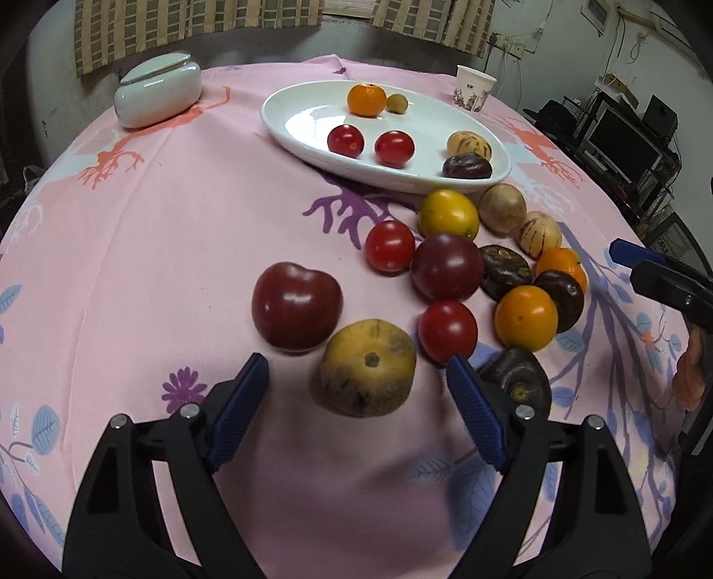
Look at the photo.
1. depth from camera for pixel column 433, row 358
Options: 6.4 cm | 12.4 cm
12.4 cm
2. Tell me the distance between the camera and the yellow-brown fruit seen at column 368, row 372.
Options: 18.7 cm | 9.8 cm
9.8 cm
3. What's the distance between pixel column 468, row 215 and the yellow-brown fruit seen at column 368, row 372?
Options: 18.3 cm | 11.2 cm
11.2 cm
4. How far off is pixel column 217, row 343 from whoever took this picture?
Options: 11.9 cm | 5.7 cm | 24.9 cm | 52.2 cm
11.9 cm
